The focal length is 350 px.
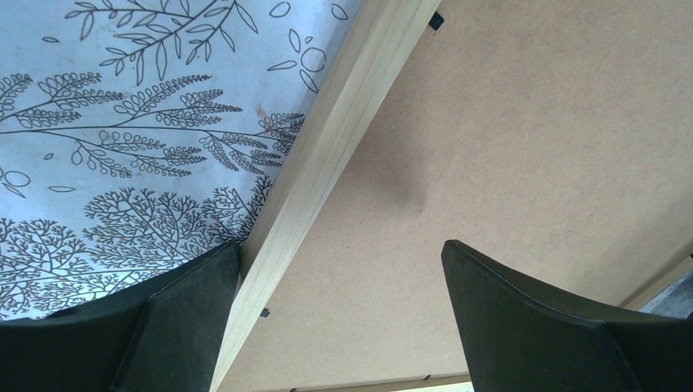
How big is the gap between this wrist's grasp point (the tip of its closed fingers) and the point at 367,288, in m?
0.06

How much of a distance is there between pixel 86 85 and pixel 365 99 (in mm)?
81

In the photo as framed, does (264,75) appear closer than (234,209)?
Yes

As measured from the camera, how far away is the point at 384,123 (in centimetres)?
13.7

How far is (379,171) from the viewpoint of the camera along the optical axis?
0.15 meters

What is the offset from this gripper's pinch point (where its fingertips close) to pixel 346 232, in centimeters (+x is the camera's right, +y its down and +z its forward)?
(0.1, -0.3, 1.6)

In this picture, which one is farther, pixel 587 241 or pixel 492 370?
pixel 587 241

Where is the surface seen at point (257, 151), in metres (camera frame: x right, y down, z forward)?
(-0.033, -0.017, 0.126)

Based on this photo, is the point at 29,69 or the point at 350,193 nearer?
the point at 29,69

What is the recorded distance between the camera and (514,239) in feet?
0.71

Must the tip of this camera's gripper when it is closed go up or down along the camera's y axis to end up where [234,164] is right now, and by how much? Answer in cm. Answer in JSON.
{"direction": "up", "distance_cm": 3.1}

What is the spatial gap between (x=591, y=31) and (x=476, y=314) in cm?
12.6

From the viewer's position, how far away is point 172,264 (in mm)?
144

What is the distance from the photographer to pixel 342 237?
16.6cm

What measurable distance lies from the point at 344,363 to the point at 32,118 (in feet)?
0.69

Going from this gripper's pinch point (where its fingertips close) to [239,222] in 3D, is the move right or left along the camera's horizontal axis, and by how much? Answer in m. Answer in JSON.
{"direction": "left", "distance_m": 0.042}

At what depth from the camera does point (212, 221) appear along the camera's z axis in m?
0.14

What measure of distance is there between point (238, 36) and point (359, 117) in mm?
45

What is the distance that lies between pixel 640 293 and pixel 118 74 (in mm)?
479

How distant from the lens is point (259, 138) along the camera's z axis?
0.406 feet

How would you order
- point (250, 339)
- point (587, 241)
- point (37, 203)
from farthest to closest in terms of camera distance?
1. point (587, 241)
2. point (250, 339)
3. point (37, 203)

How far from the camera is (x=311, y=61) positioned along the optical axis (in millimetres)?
113

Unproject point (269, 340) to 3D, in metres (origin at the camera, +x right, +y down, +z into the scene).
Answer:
(-0.044, 0.079, 0.195)

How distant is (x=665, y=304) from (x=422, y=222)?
478 mm

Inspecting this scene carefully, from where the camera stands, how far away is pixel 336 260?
0.17m

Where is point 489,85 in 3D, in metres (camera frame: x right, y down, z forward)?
(0.058, -0.047, 0.142)

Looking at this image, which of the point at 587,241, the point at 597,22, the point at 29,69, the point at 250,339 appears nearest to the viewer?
the point at 29,69
